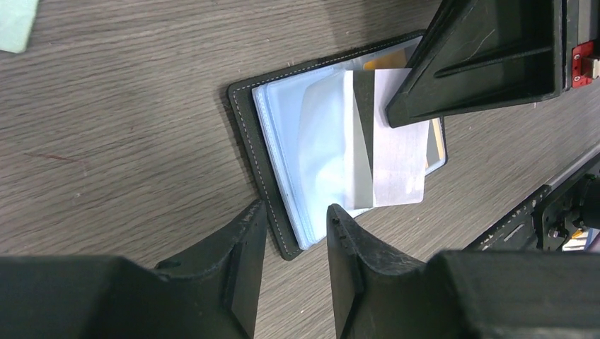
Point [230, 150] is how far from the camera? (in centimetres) Roughly 15.9 cm from the viewpoint.
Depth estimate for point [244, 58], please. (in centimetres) The depth is 15.6 cm.
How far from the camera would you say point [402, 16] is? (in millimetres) Approximately 205 mm.
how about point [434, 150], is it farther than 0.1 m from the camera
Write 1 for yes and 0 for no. 1
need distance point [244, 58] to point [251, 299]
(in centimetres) About 11.5 cm.
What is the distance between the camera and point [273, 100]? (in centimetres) Depth: 15.6 cm.
